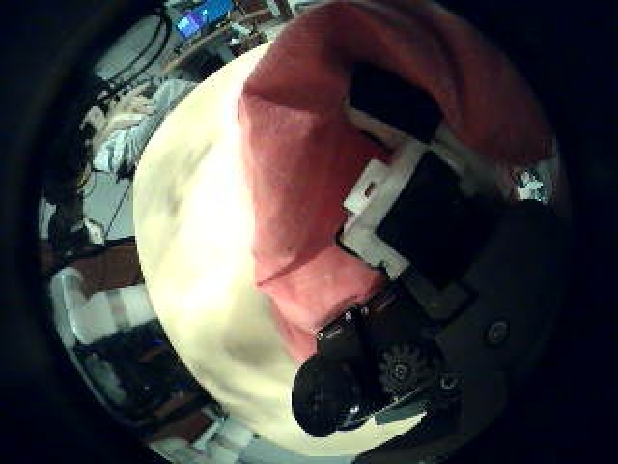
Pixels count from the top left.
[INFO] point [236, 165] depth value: 15.5 centimetres
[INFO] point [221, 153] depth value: 16.2 centimetres
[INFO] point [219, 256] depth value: 15.6 centimetres
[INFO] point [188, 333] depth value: 17.2 centimetres
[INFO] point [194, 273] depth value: 16.6 centimetres
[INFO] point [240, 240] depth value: 14.9 centimetres
